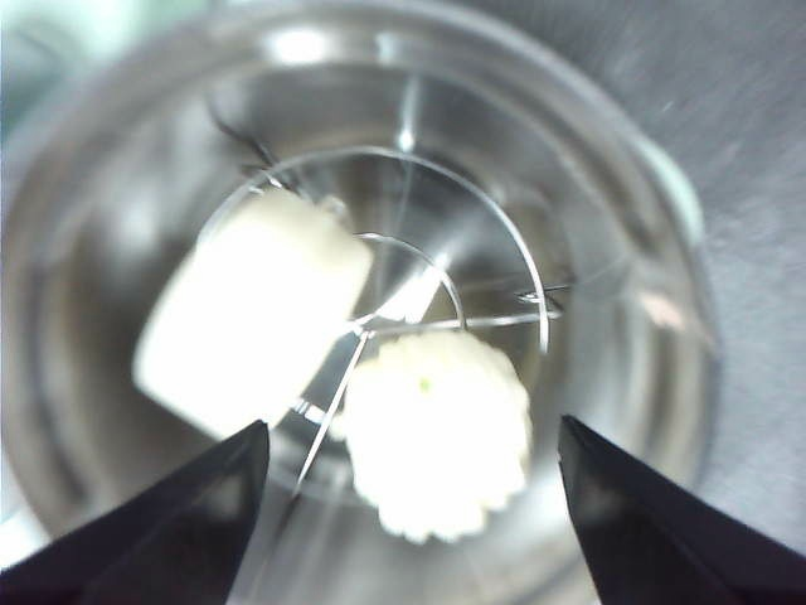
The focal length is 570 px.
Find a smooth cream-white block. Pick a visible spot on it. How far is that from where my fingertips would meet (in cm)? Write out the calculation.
Where the fingertips would meet: at (417, 437), depth ≈ 12.3 cm
Smooth cream-white block: at (252, 309), depth ≈ 13.0 cm
Ahead = object depth - fingertip depth = 13.0 - 12.3 = 0.7 cm
Right of the fingertips ≈ -3.8 cm
Down from the fingertips ≈ -2.8 cm
Total distance = sqrt(ahead^2 + right^2 + down^2) = sqrt(0.7^2 + (-3.8)^2 + (-2.8)^2) = 4.8 cm
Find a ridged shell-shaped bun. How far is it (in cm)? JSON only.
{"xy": [437, 431], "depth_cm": 14.2}
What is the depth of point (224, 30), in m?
0.151
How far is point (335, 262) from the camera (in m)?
0.135
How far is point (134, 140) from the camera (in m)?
0.154
